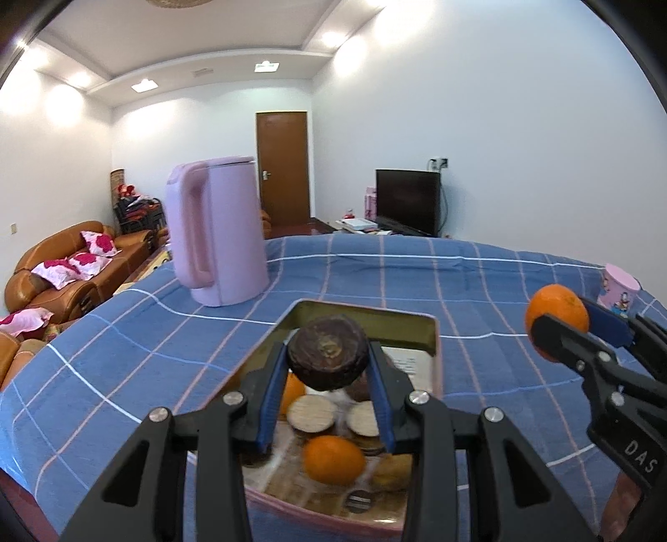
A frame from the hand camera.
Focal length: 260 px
If the dark brown fruit seen at (x=327, y=352) were picked up and set down at the lilac kettle, it would have traveled across the image to the left.
Vertical direction of the dark brown fruit seen at (x=327, y=352) from the lilac kettle in the frame: down
Along the image's vertical axis, the lilac kettle is displaced from the blue checked cloth seen at (x=151, y=347) in this direction: up.
